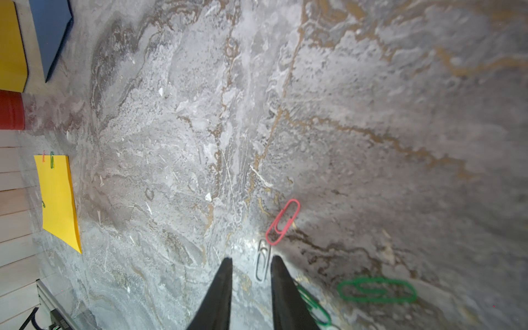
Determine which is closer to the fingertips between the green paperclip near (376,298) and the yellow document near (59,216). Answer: The green paperclip is nearer.
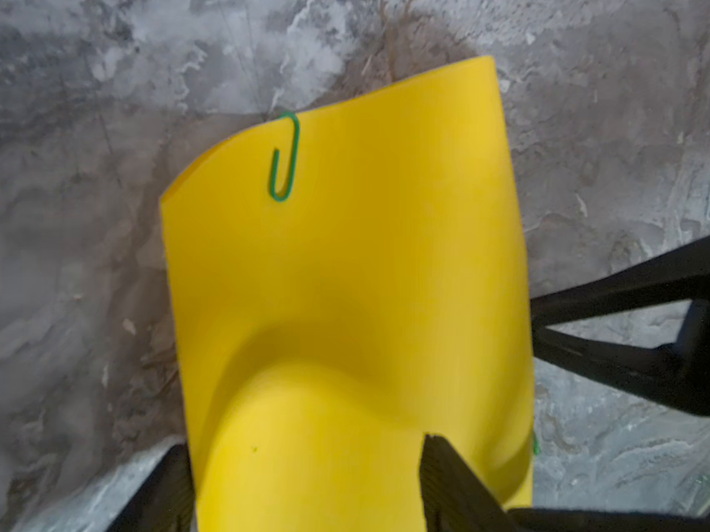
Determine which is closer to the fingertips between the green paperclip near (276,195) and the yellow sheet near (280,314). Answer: The yellow sheet is nearer.
